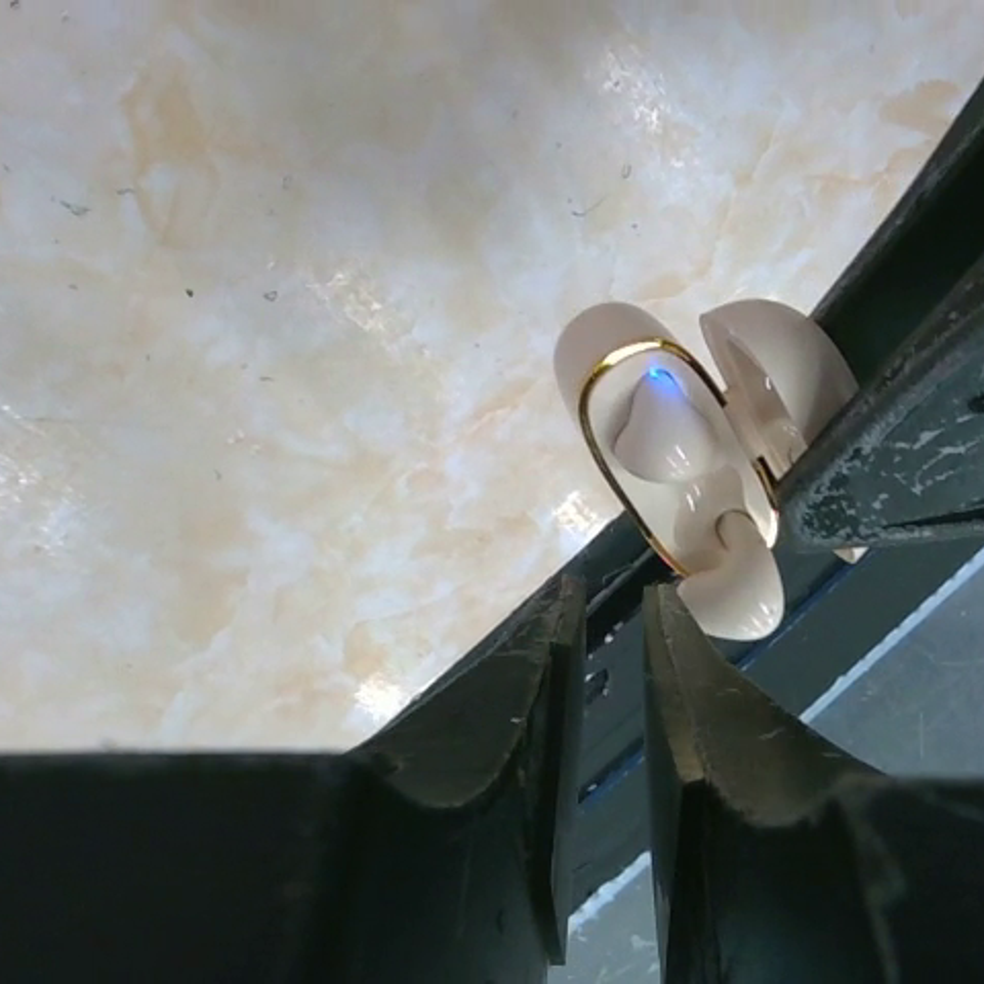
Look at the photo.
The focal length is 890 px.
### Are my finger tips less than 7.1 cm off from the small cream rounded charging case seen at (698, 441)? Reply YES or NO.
YES.

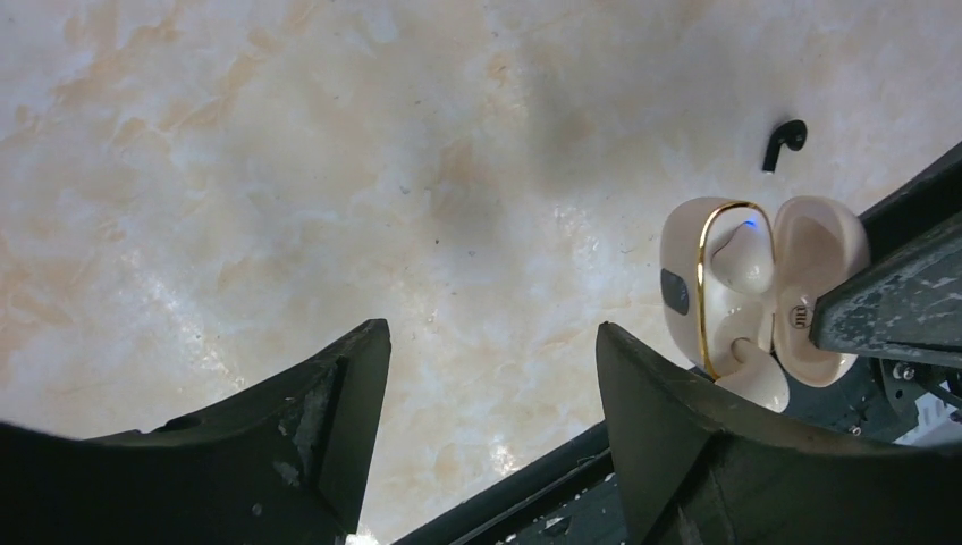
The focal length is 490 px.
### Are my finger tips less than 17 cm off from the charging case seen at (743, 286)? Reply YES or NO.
YES.

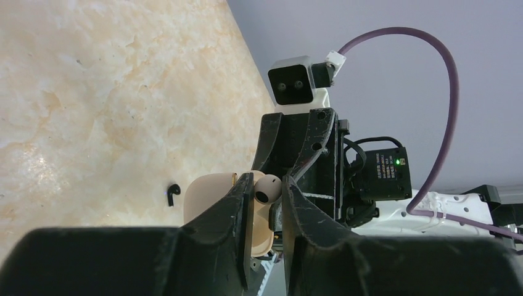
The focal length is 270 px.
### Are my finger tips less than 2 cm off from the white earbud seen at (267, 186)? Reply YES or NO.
YES.

